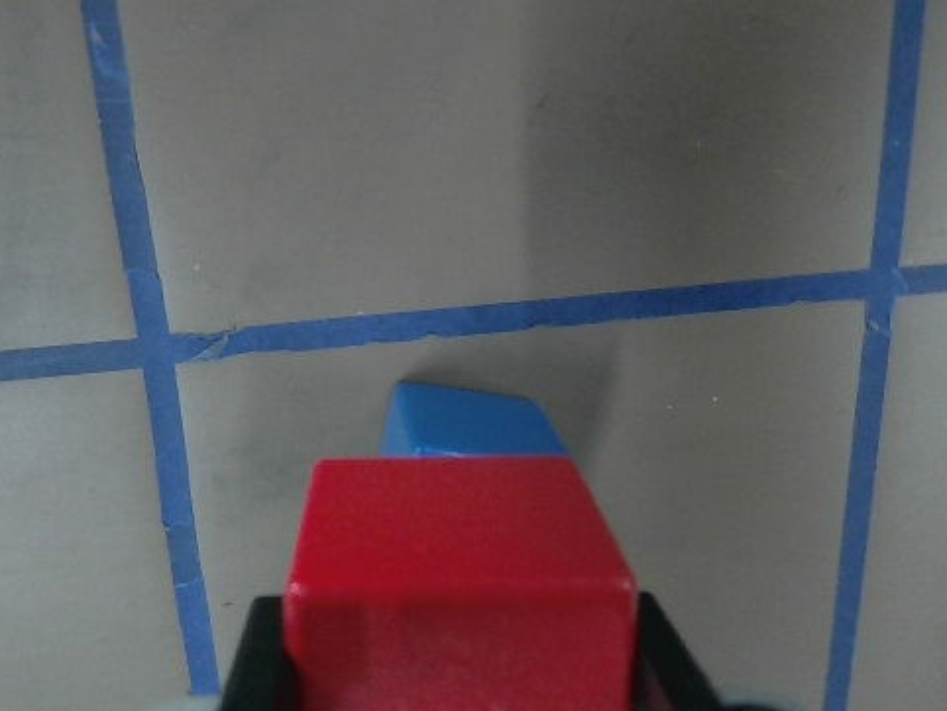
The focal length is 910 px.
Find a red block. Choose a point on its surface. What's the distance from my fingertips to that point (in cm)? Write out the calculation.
Where the fingertips would meet: pixel (450, 643), depth ≈ 16.0 cm
Red block: pixel (460, 600), depth ≈ 12.7 cm
Ahead = object depth - fingertip depth = 12.7 - 16.0 = -3.3 cm
Right of the fingertips ≈ -0.1 cm
Down from the fingertips ≈ -1.8 cm
Distance = sqrt(ahead^2 + right^2 + down^2) = sqrt((-3.3)^2 + (-0.1)^2 + (-1.8)^2) = 3.8 cm
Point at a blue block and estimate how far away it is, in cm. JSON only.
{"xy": [433, 421], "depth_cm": 26.8}
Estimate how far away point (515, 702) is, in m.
0.130
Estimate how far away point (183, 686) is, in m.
0.324
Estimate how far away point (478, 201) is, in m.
0.280
